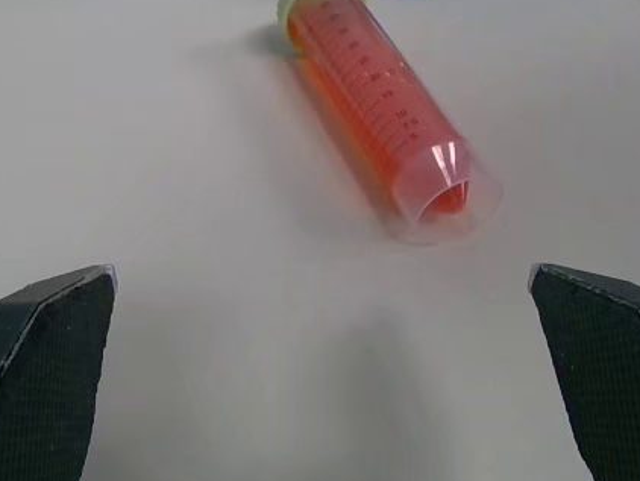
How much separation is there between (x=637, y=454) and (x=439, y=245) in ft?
0.335

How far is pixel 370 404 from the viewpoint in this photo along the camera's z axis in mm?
143

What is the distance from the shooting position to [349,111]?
7.69 inches

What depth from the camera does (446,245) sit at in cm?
17.6

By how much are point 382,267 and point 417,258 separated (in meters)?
0.011

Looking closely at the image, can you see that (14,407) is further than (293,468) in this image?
No

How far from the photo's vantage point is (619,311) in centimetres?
8.1

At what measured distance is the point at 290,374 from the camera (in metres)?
0.148

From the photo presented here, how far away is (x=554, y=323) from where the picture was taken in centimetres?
9.8

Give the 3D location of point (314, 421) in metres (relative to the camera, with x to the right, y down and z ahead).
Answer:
(-0.001, 0.042, 0.140)

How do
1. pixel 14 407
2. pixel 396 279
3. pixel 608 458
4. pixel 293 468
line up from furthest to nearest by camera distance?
pixel 396 279, pixel 293 468, pixel 608 458, pixel 14 407

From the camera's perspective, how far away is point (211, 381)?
0.143m

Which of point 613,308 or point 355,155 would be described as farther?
point 355,155

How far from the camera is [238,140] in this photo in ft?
0.683

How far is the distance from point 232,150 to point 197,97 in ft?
0.113

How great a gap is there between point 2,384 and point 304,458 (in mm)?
85

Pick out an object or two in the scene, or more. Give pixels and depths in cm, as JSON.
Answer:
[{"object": "red tube", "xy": [385, 108], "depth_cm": 18.6}]

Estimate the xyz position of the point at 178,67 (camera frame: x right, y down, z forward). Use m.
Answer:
(-0.057, -0.070, 0.236)
